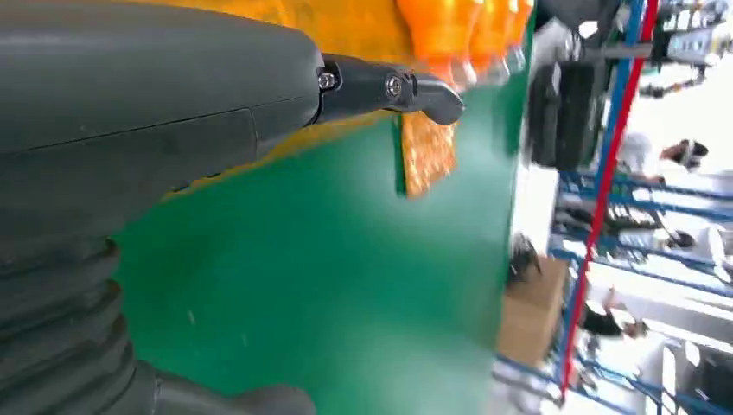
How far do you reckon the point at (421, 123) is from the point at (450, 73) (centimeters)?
It's about 7.9 cm.
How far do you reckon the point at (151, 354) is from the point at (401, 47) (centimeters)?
It's about 33.1 cm.
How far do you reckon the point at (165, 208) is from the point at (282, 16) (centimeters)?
It's about 14.3 cm.
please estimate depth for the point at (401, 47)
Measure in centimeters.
The point at (401, 47) sits about 36.7 cm away.
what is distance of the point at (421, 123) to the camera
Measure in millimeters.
I'd estimate 432 mm.
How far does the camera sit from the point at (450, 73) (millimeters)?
Roughly 363 mm from the viewpoint.
